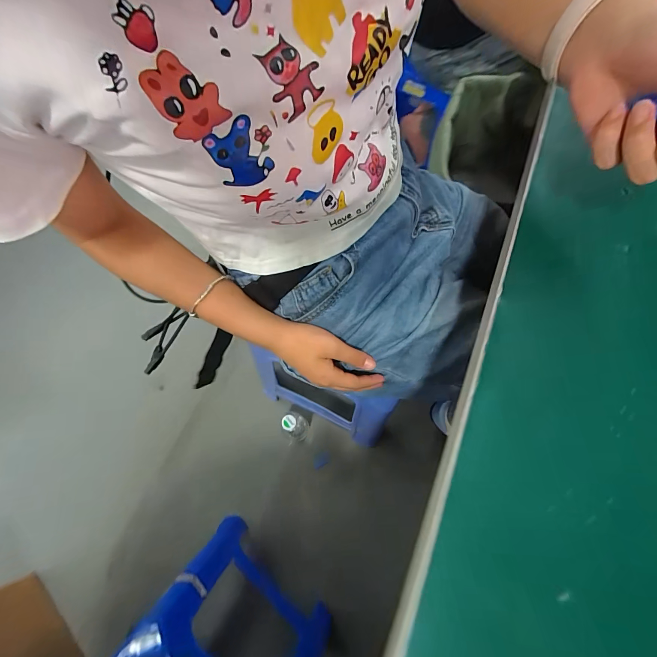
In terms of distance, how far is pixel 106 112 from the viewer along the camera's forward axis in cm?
14.2

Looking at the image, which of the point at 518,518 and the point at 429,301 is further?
the point at 518,518

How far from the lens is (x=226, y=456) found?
0.912 metres

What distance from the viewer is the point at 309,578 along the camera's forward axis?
828 millimetres

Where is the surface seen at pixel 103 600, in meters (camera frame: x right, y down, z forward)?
(-0.550, 0.667, 0.798)

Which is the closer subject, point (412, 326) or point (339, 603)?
point (412, 326)

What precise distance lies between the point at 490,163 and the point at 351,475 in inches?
34.94

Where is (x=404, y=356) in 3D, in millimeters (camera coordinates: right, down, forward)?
(91, 33, 390)

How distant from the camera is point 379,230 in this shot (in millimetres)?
334

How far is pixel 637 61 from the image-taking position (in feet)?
0.632

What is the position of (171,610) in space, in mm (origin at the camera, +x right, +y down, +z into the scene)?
(-233, 420, 484)

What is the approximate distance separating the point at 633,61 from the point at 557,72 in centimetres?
5.4

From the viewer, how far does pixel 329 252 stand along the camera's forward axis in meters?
0.321

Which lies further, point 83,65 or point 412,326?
point 412,326

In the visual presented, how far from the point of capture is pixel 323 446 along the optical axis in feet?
3.030

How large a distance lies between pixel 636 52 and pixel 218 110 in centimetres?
24.5

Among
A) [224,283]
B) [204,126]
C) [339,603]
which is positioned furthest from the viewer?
[339,603]

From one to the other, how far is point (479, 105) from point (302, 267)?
2.184ft

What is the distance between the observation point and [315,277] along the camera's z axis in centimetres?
33.4

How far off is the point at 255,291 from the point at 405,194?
192mm

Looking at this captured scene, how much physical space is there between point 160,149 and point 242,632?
3.089 feet

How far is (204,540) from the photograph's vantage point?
80.5cm

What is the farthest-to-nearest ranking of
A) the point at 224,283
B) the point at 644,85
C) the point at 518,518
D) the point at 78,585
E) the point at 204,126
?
1. the point at 78,585
2. the point at 518,518
3. the point at 224,283
4. the point at 644,85
5. the point at 204,126
